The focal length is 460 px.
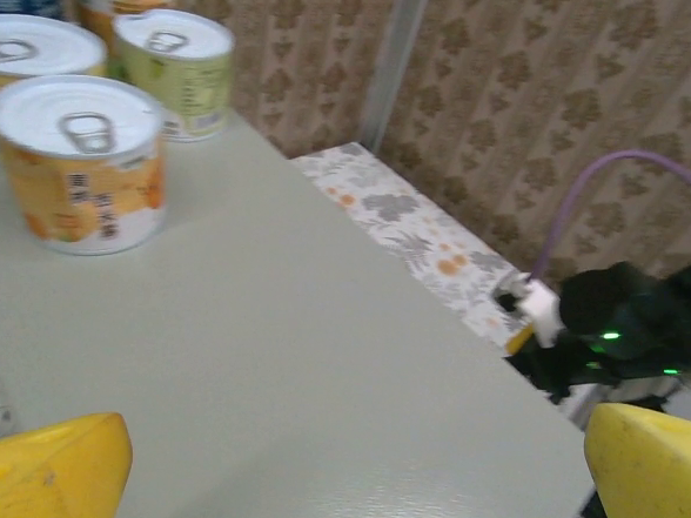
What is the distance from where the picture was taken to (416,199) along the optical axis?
983 millimetres

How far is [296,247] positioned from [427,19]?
811 mm

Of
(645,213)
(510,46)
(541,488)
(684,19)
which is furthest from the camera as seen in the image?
(510,46)

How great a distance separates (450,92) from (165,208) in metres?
0.798

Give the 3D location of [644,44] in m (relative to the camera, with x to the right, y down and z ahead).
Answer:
(0.440, -0.316, 0.667)

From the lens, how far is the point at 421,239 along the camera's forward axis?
89.1 centimetres

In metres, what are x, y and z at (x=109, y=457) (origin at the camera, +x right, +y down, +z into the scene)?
(-0.046, 0.039, 0.088)

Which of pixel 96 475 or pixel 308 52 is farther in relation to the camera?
pixel 308 52

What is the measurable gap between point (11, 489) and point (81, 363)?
0.147 metres

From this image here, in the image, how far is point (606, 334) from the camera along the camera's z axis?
34.7cm

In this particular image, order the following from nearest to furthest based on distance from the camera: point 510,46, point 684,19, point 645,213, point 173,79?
1. point 173,79
2. point 684,19
3. point 645,213
4. point 510,46

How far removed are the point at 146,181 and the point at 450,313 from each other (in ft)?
0.600

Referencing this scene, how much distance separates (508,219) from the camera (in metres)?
0.937

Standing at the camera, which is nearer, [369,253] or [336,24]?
[369,253]

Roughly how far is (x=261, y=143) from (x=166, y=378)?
20.5cm

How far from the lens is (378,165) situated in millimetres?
1045

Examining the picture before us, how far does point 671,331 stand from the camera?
34.9 centimetres

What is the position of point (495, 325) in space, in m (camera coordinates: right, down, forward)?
(0.253, 0.113, 0.769)

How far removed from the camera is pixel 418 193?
3.287 ft

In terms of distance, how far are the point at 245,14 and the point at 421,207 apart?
0.488 m

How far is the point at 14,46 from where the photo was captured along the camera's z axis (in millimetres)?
251

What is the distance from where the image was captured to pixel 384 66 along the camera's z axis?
99.2cm

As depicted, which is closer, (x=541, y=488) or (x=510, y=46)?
(x=541, y=488)
